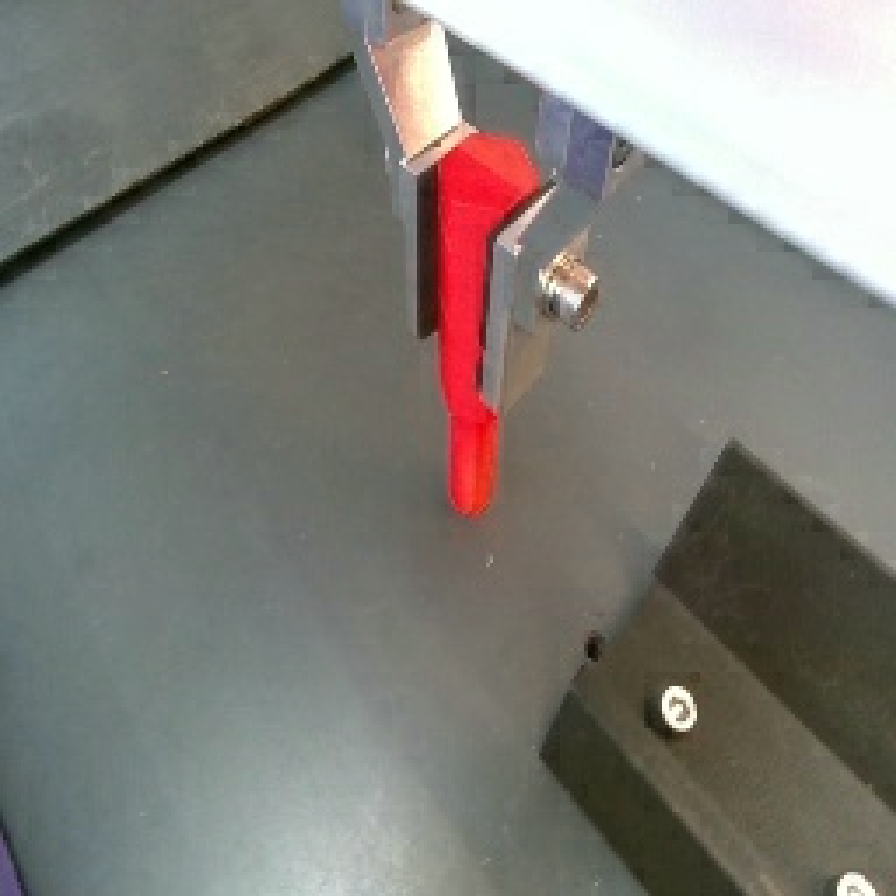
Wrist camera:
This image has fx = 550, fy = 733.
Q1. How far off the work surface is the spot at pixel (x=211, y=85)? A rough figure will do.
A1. Its height is 2 cm.

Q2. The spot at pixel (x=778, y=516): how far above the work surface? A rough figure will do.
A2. It's 3 cm up.

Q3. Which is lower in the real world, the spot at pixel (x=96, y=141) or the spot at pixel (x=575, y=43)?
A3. It's the spot at pixel (x=96, y=141).

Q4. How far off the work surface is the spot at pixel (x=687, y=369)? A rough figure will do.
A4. It's 0 cm up.

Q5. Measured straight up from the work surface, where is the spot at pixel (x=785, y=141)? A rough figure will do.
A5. Its height is 13 cm.

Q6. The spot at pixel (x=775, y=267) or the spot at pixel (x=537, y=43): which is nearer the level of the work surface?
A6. The spot at pixel (x=775, y=267) is lower.

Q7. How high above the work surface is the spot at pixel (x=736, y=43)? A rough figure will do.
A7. It's 14 cm up.

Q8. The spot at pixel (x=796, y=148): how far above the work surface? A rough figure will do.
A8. It's 13 cm up.

